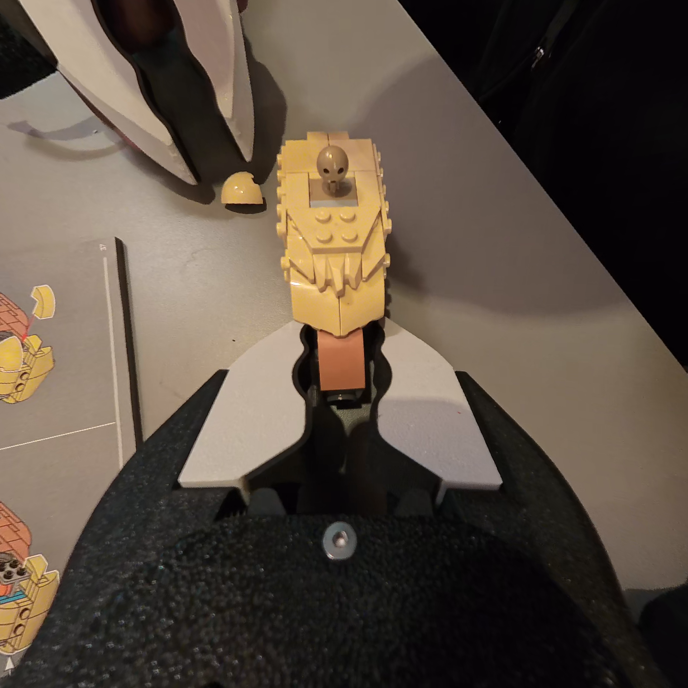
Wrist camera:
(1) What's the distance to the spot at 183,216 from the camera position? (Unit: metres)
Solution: Approximately 0.157m.
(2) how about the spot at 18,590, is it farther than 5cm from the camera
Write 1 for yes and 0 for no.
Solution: 1
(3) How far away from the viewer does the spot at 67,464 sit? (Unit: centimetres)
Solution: The depth is 12.5cm.
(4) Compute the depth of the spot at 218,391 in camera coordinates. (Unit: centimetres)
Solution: About 8.4cm from the camera.
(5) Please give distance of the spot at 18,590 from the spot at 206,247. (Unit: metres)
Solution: About 0.164m apart.
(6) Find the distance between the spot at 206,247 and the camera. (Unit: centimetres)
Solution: It's about 15.4cm away.
